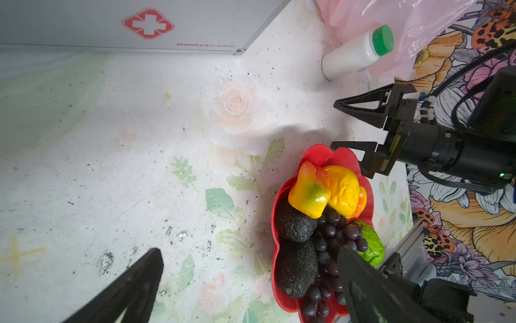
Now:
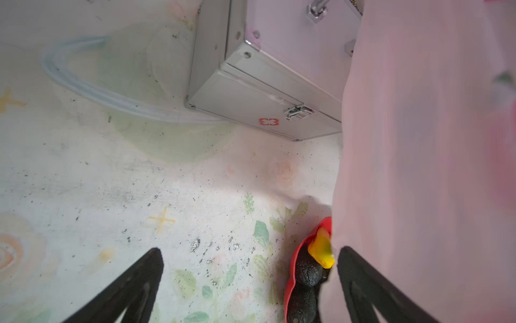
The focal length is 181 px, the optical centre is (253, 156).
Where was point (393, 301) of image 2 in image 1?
on the gripper
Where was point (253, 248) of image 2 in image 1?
[212, 226]
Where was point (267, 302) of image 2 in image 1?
[254, 275]
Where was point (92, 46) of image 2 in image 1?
out of view
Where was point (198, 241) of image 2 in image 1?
[109, 255]
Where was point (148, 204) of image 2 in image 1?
out of view
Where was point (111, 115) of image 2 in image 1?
out of view
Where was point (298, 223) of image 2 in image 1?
[274, 169]
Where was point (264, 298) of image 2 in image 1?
[249, 273]
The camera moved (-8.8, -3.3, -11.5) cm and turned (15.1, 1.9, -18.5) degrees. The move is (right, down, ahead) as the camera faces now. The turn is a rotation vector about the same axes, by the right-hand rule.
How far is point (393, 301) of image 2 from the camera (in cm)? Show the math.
In image 1: it moves with the camera, so can't triangulate
Depth by eye ≈ 6.0 cm
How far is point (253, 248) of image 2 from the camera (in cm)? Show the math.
In image 1: (212, 226)
Lens distortion: small, but non-square pixels can throw off triangulation
Depth by eye ≈ 30.7 cm
